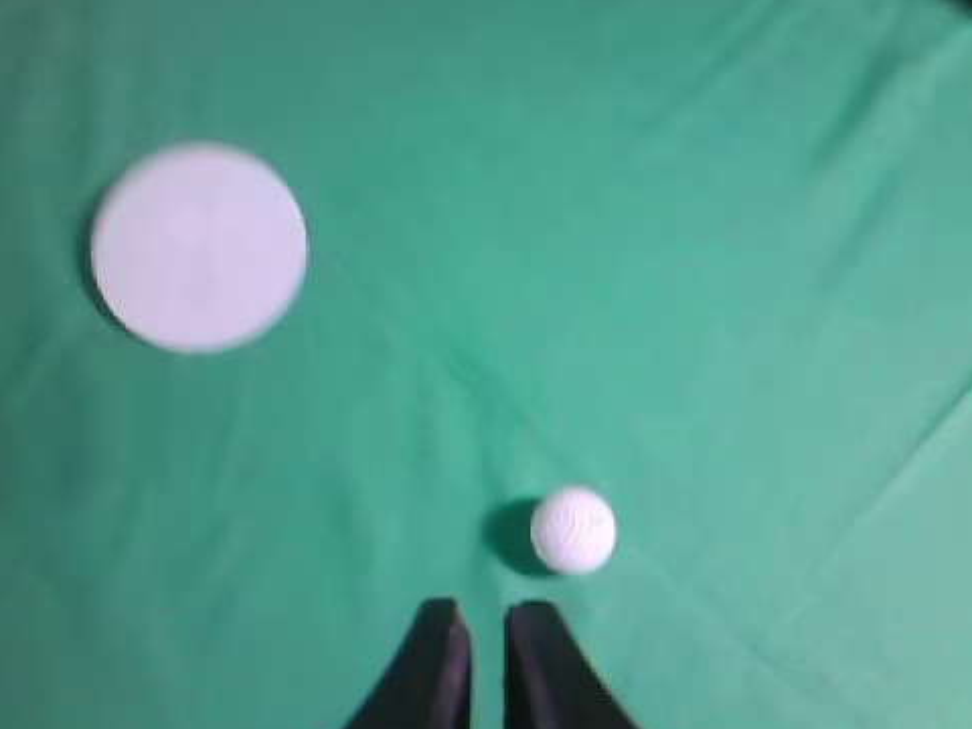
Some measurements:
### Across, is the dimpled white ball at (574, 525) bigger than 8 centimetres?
no

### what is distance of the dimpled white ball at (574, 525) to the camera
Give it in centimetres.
46.0 centimetres

